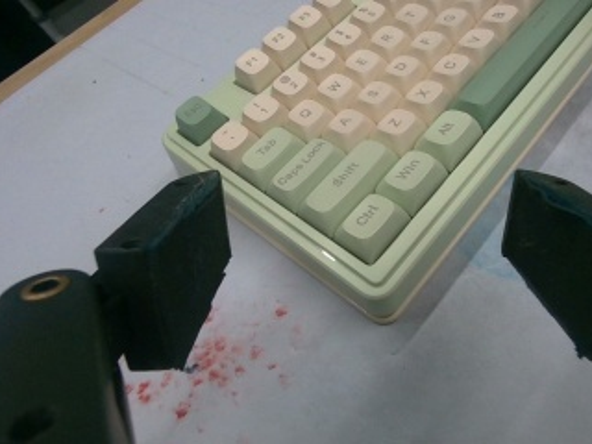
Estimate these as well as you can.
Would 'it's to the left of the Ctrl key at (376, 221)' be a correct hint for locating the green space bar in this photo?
no
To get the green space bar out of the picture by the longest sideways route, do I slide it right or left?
left
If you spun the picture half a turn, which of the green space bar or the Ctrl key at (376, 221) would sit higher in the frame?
the Ctrl key
